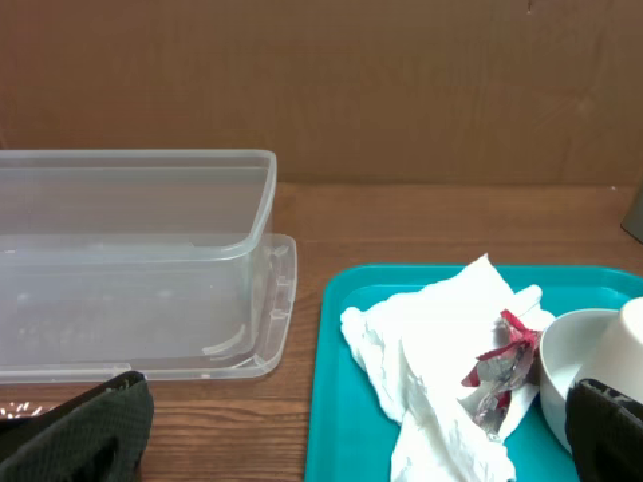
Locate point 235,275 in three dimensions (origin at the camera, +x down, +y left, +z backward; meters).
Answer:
(0.021, 0.053, -0.276)

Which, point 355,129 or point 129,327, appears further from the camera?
point 355,129

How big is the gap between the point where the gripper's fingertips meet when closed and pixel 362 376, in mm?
218

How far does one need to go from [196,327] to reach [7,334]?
4.80 inches

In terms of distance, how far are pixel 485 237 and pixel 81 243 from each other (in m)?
0.42

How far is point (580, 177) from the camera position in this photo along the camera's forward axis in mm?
592

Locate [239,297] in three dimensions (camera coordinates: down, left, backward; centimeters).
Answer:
(3.7, 5.3, -29.1)

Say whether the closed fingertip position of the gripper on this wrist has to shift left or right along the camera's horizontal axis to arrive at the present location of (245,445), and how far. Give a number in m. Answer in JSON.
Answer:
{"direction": "left", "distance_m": 0.053}

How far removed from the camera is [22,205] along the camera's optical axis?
0.44 m

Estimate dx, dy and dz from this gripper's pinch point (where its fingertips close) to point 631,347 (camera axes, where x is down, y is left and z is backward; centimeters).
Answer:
(2.2, -15.6, -11.9)

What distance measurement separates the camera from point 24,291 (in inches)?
11.03

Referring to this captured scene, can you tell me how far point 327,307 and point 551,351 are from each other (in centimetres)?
16.7

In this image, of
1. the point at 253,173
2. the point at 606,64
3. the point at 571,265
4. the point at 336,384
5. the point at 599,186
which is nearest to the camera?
the point at 336,384

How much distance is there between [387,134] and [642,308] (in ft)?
1.32

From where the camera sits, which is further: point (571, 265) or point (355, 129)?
point (355, 129)

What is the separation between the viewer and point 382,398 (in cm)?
27.8

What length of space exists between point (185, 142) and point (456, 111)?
0.36 meters

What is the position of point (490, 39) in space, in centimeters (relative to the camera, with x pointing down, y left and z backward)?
(-24.4, -20.5, -50.7)

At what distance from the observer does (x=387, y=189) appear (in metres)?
0.59

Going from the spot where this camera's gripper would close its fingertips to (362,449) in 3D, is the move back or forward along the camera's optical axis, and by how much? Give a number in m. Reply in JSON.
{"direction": "forward", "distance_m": 0.162}

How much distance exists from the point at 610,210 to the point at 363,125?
13.33 inches

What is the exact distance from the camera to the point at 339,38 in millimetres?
518

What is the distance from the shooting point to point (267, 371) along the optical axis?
1.017 ft

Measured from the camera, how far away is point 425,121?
56.3 centimetres

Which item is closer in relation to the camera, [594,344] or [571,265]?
[594,344]

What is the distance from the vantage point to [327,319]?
34.2 centimetres

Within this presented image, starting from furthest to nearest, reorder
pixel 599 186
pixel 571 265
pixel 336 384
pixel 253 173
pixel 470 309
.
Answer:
pixel 599 186, pixel 571 265, pixel 253 173, pixel 470 309, pixel 336 384
